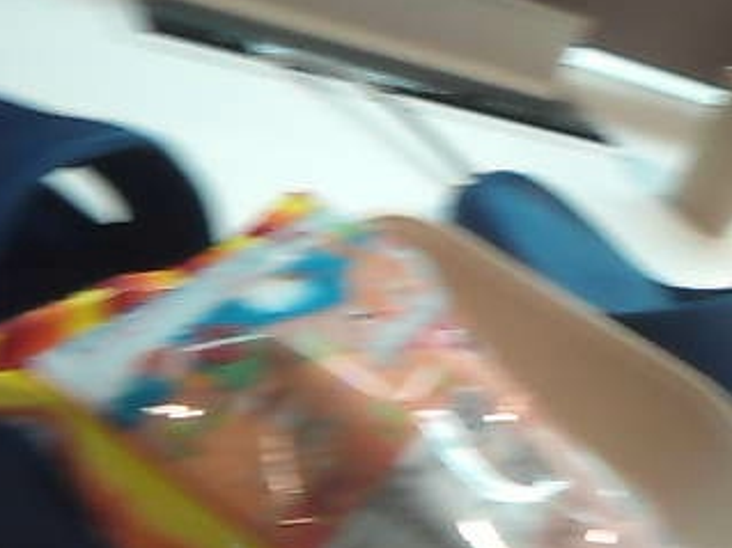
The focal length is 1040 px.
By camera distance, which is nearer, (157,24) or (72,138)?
(72,138)

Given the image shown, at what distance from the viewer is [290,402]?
0.23m

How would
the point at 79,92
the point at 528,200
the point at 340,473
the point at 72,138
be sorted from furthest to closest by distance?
the point at 528,200
the point at 79,92
the point at 72,138
the point at 340,473

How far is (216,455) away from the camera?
0.729ft

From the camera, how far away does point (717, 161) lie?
0.68m

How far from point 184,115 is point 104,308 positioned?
0.907ft

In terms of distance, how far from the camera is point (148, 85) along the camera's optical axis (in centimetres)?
50.8

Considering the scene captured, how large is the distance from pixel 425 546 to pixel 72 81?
0.33 metres

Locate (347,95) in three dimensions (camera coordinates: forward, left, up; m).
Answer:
(0.611, 0.011, 0.106)

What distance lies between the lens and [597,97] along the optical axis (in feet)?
2.77

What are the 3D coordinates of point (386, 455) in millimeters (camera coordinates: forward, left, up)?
(224, -4, -38)

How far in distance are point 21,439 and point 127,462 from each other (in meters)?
0.05

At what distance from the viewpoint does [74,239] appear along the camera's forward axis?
33.7 centimetres

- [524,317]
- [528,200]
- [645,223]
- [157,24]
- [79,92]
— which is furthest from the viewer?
[645,223]

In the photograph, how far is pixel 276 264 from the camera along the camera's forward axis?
26.1 cm

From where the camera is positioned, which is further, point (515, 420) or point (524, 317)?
point (524, 317)

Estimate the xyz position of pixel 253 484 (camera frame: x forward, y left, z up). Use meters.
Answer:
(0.225, 0.024, -0.045)

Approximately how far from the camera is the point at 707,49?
90.1cm

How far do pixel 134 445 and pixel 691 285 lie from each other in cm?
47.0

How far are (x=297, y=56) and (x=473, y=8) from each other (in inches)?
6.86

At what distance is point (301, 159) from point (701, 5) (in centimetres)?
49.6

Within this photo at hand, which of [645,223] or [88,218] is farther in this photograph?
[645,223]

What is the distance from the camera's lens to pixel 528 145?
0.68 m
